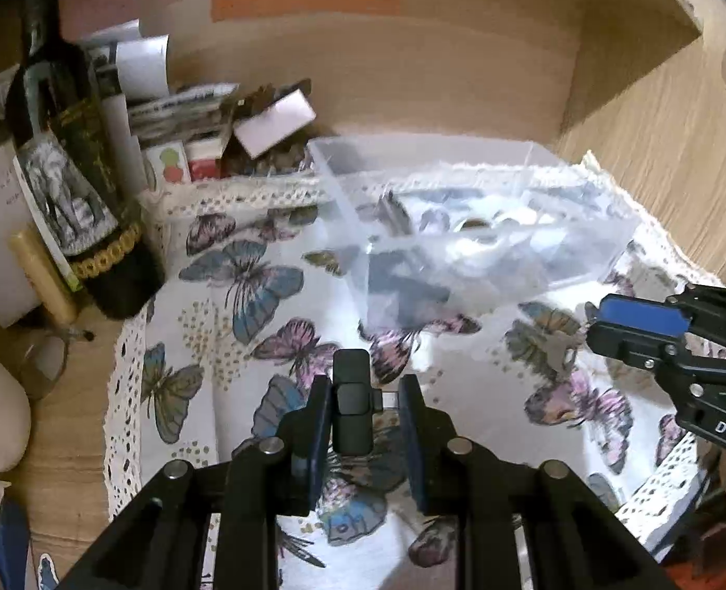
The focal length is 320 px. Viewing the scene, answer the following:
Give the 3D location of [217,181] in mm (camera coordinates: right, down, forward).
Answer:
(-123, -97, 240)

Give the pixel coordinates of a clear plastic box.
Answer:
(470, 239)

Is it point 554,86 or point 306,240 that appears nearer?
point 306,240

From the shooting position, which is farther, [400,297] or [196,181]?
[196,181]

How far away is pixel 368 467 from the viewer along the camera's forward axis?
141 millimetres

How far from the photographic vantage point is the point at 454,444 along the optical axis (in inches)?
2.98

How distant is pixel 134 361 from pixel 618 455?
0.321 m

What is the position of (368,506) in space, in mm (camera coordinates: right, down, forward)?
(2, 99, 126)

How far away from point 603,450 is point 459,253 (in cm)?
15.5

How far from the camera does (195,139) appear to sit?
21.0 centimetres

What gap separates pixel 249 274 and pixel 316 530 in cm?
17.3

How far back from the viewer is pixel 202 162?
225 millimetres

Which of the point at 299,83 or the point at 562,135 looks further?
the point at 562,135

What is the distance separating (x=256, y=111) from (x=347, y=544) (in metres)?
0.312

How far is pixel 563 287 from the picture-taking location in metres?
0.237

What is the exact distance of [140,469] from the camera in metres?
0.121

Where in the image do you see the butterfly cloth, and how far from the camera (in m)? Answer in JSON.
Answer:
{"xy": [242, 291], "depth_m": 0.212}

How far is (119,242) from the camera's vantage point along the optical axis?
0.559 feet

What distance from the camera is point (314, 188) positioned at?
0.925ft

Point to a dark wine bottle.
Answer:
(80, 187)
